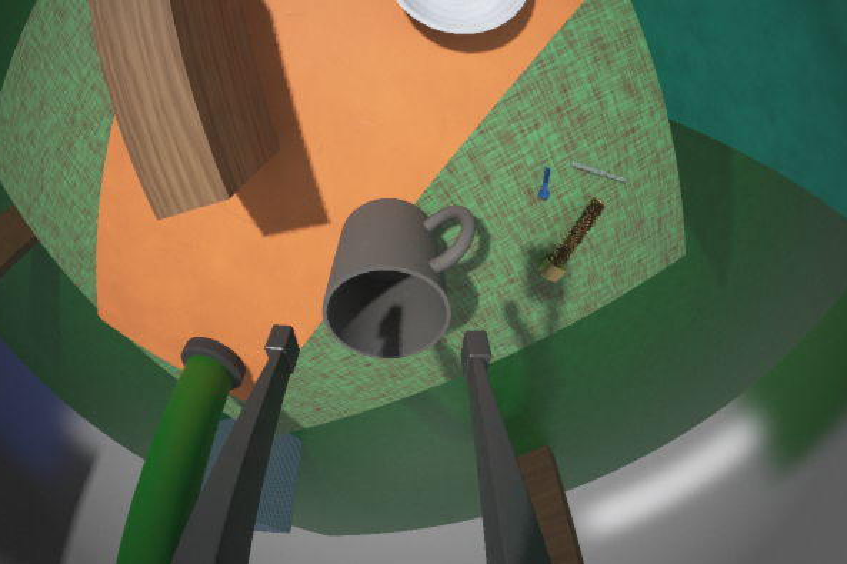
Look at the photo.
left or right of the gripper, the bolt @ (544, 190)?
For the bolt @ (544, 190), it's right.
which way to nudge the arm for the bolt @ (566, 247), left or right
Right, judging by the image.
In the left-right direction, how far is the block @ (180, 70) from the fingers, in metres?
0.100 m to the left, more or less.
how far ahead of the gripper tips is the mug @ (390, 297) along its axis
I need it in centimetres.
Roughly 12.4 cm ahead of the tips.
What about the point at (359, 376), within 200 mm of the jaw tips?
No
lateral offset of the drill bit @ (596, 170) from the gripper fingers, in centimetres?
Something like 17.4 cm to the right.
